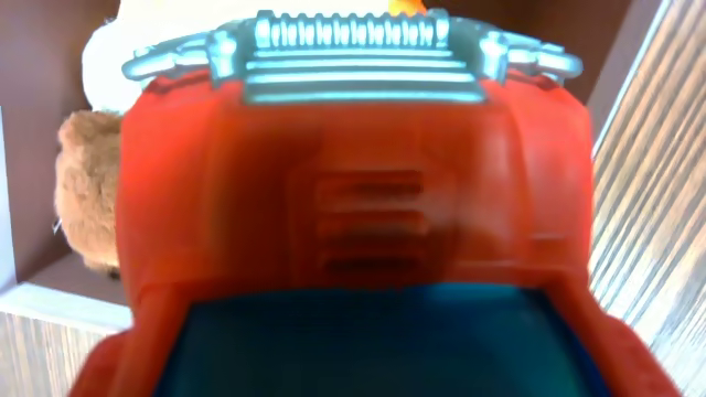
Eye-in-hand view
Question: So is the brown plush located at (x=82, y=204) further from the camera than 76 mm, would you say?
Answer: yes

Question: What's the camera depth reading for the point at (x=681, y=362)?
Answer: 243 mm

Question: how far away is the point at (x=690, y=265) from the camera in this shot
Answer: 218 mm

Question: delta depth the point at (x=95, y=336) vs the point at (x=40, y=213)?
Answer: 101 mm

